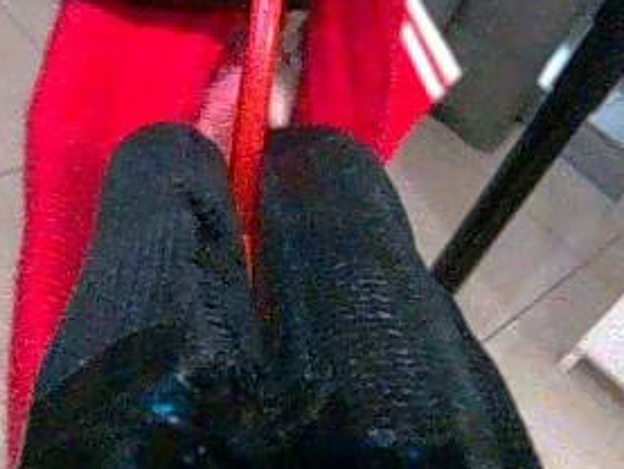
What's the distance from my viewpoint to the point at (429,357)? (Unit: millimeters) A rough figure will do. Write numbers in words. Sixty-five millimetres
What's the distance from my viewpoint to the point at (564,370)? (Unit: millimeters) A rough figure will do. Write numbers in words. One thousand two hundred sixty-four millimetres
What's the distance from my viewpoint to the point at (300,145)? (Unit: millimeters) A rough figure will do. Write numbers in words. Ninety millimetres
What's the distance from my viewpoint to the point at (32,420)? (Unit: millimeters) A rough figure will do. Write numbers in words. Sixty-three millimetres
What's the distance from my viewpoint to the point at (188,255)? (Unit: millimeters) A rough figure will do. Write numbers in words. Sixty-eight millimetres
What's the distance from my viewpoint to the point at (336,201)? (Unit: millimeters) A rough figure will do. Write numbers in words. Seventy-nine millimetres
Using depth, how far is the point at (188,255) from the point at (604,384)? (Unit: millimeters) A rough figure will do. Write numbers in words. One thousand two hundred eighty millimetres
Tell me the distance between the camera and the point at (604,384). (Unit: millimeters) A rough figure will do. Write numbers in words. One thousand two hundred seventy-five millimetres
